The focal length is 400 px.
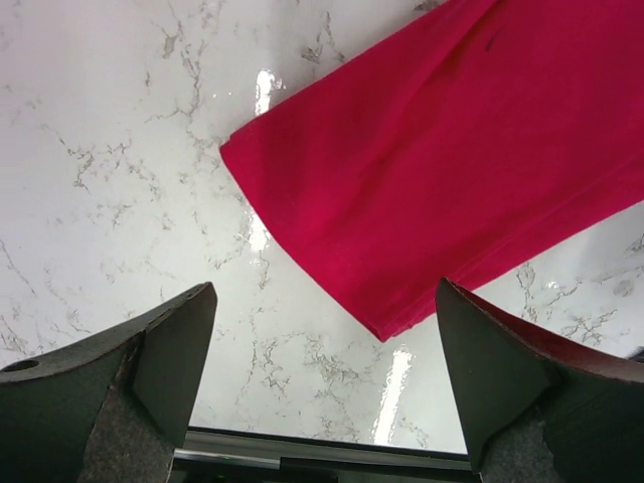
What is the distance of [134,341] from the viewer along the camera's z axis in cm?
8.9

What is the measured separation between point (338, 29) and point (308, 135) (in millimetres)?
54

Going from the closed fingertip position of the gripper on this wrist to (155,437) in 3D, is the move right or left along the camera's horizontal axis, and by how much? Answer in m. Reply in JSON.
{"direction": "left", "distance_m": 0.041}

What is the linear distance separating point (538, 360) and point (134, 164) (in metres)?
0.226

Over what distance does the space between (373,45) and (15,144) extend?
0.686 ft

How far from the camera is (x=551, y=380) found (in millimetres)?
72

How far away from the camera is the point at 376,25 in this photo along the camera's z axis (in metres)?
0.195

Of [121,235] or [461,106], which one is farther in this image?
[121,235]

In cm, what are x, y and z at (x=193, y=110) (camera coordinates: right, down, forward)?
(-7.3, -7.3, 21.4)

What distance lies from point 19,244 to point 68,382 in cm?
24.3

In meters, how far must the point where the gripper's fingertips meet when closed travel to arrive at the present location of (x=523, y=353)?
0.080

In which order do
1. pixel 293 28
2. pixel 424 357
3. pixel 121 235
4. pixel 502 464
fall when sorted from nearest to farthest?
pixel 502 464 < pixel 293 28 < pixel 121 235 < pixel 424 357

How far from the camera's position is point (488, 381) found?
100 millimetres

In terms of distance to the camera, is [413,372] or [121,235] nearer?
[121,235]

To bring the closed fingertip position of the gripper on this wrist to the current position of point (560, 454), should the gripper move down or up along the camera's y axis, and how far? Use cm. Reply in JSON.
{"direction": "down", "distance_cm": 2.0}

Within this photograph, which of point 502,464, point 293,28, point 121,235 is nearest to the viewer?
point 502,464

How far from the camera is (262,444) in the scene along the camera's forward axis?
12.75 inches

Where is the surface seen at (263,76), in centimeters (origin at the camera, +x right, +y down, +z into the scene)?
(-3.4, -8.7, 20.6)

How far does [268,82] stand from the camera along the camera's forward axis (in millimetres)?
208

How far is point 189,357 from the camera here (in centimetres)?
12.1

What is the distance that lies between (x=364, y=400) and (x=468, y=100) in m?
0.222

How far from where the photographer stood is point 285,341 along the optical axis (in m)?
0.278

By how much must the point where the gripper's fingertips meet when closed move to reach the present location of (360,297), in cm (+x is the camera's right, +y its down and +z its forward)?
(2.3, 1.6, 10.1)

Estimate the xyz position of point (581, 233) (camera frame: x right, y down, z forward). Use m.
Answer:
(0.155, -0.006, 0.239)

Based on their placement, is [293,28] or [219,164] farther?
[219,164]

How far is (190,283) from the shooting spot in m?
0.260

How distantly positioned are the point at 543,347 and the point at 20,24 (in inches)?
10.59
